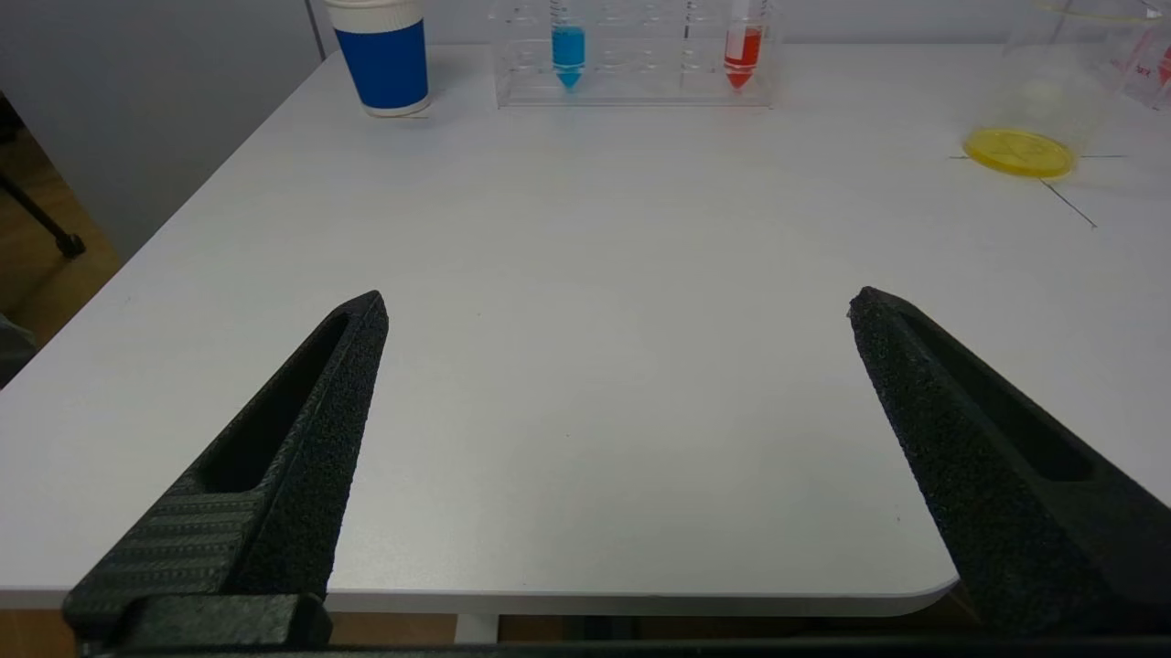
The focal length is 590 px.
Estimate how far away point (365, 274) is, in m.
0.347
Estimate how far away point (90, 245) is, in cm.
165.4
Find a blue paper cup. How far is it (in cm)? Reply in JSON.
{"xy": [392, 69], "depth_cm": 48.6}
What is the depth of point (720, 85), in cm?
52.2
